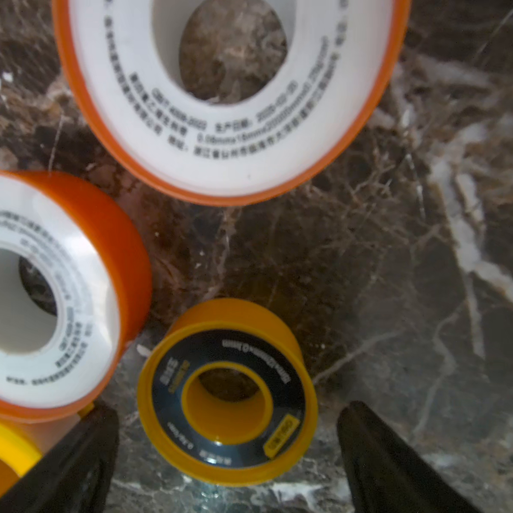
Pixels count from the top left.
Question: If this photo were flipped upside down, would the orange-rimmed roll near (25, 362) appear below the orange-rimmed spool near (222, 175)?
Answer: No.

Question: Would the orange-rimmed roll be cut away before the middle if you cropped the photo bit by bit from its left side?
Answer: Yes.

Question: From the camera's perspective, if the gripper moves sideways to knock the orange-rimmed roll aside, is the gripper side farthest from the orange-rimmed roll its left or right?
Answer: Right.

